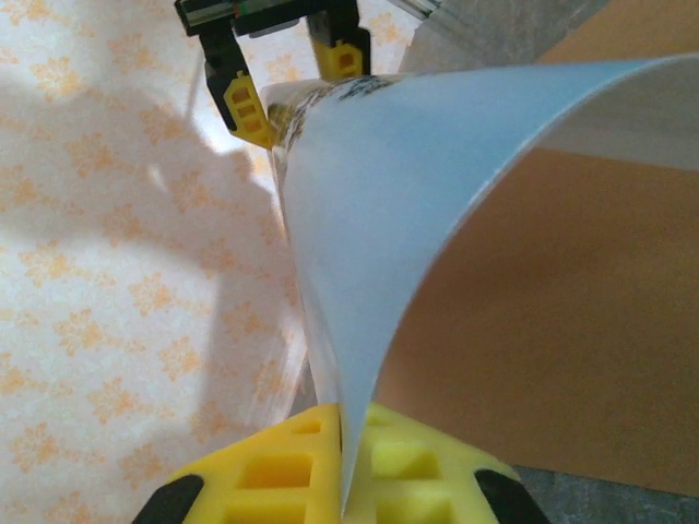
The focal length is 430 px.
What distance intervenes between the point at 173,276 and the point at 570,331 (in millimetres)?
482

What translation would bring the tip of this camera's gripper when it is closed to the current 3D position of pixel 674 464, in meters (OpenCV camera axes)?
(0.135, 0.048, 0.082)

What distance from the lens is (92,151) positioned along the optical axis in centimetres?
53.2

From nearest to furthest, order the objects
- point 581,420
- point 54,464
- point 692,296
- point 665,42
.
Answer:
point 692,296 < point 581,420 < point 665,42 < point 54,464

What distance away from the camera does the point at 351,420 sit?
64 millimetres

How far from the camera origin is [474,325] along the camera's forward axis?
1.014 ft

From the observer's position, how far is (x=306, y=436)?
0.242 ft

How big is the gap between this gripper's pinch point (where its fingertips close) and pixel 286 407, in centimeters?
55.6

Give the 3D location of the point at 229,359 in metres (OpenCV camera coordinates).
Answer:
(-0.158, 0.133, 0.591)

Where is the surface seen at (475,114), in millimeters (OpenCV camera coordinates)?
(20, -23, 66)

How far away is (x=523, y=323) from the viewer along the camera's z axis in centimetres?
27.0

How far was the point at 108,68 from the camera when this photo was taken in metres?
0.537

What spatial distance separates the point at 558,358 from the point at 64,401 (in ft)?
1.816

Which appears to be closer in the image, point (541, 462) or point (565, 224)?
point (541, 462)

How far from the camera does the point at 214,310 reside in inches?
23.01

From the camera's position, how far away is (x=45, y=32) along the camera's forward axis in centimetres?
51.4

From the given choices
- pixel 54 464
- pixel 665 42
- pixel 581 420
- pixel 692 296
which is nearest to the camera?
pixel 692 296

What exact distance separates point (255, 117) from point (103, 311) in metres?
0.398

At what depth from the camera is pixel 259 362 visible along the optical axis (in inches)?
23.82

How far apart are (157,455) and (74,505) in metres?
0.105

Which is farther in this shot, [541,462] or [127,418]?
[127,418]

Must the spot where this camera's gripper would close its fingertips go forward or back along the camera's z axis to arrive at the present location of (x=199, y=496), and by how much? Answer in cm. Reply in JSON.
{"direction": "back", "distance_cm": 3.6}

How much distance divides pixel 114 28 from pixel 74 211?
0.778 feet

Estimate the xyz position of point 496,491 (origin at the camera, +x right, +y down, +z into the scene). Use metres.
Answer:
(0.020, 0.031, 0.057)

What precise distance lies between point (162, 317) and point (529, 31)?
0.521 metres

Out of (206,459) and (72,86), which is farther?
(72,86)

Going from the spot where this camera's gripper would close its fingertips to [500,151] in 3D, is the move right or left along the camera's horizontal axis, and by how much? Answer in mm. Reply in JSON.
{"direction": "right", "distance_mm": 19}
